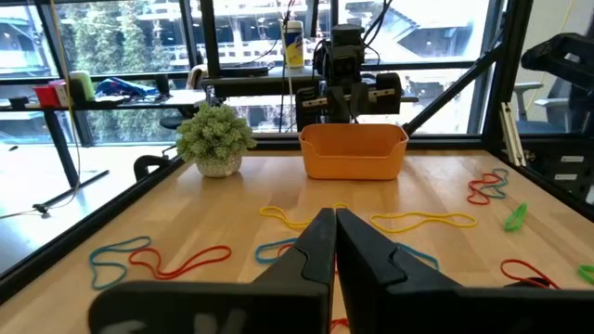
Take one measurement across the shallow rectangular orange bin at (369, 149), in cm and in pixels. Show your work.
True size ≈ 18.4 cm
Opposite edges: (302, 151), (404, 151)
Apparent size = 404 − 302 = 102 px
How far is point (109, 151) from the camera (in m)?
3.627
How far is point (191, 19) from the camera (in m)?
2.721
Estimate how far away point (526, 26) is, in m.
0.614
